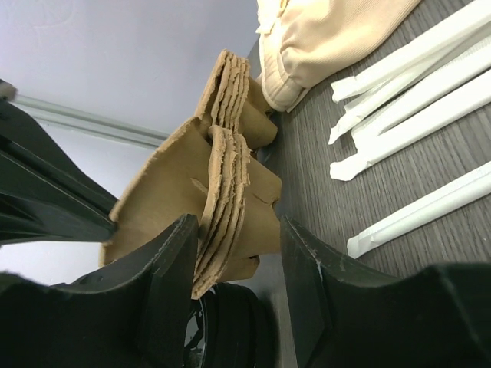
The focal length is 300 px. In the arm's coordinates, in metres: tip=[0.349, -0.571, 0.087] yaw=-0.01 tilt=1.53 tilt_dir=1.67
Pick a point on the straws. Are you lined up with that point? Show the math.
Straws: pixel (421, 93)
Where the gripper would land if lowered straight down: (239, 222)
Error right in the picture ≈ 0.074 m
Error up in the picture ≈ 0.044 m
Picture right, in the arm's axes = (cos(yaw), sin(yaw)) = (cos(-0.01), sin(-0.01)) = (1.000, -0.010)
Picture up, in the arm's axes = (-sin(yaw), cos(yaw)) = (0.010, 1.000)
Move = error right × picture right + error up × picture up = 0.074 × (1.000, -0.010) + 0.044 × (0.010, 1.000) = (0.074, 0.043) m
New position = tip + move = (0.349, -0.571) + (0.074, 0.043) = (0.423, -0.528) m
Distance to move = √(0.074² + 0.043²) = 0.086 m
Lined up (within 0.02 m)? 0.086 ≥ 0.02, so no
